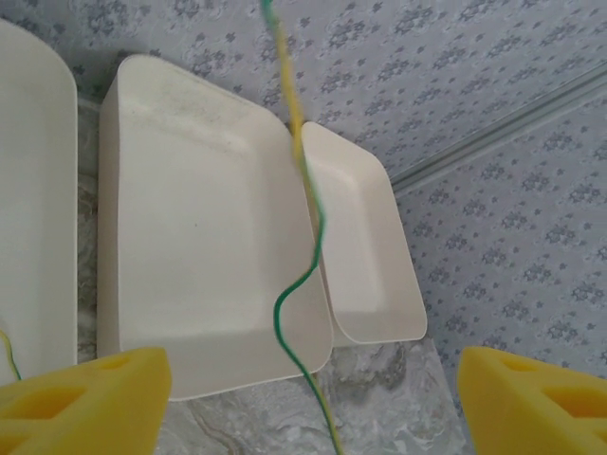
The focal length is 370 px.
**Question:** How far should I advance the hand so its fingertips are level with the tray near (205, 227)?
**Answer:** 0.356 meters.

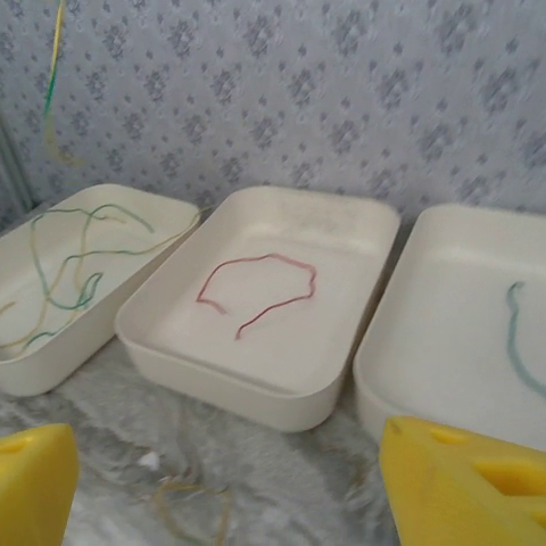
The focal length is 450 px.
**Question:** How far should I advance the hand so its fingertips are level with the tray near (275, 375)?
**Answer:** 0.334 meters.

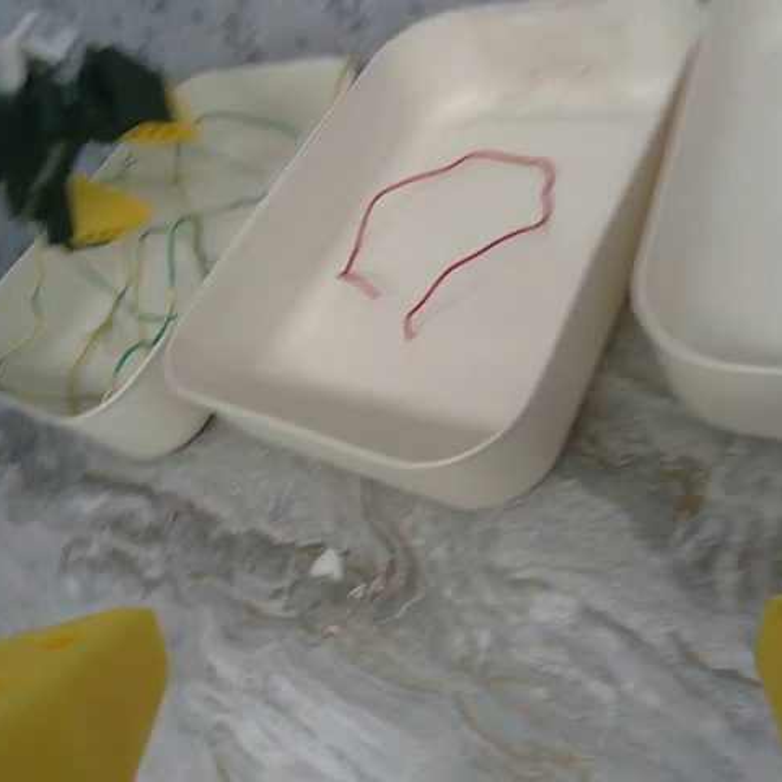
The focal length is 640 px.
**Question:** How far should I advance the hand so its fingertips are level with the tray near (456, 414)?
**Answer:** 0.268 meters.

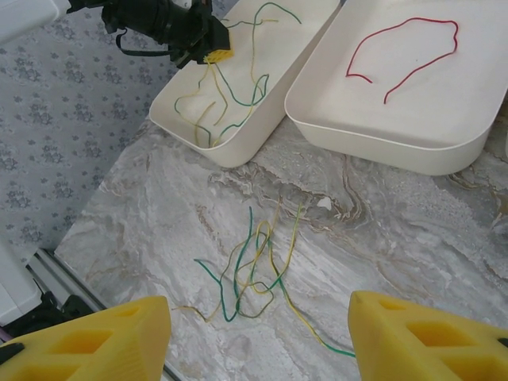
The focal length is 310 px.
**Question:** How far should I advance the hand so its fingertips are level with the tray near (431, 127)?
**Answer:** 0.334 meters.

